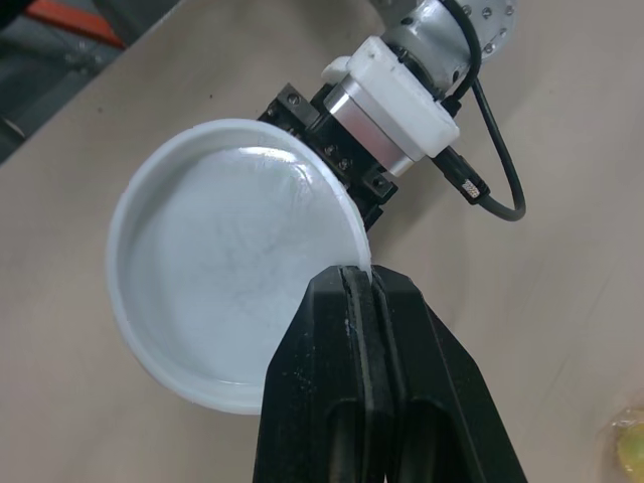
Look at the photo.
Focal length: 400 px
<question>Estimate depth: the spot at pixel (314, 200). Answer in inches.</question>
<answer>The spot at pixel (314, 200) sits about 4.1 in away.</answer>
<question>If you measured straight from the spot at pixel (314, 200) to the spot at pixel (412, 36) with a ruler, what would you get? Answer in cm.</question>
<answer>About 11.7 cm, straight-line.</answer>
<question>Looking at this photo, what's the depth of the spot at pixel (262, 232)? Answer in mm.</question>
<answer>I'd estimate 109 mm.</answer>
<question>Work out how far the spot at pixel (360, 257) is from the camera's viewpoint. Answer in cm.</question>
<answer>Close to 9.7 cm.</answer>
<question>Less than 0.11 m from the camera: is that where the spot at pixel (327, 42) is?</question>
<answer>No.</answer>
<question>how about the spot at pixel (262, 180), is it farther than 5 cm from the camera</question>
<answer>Yes.</answer>
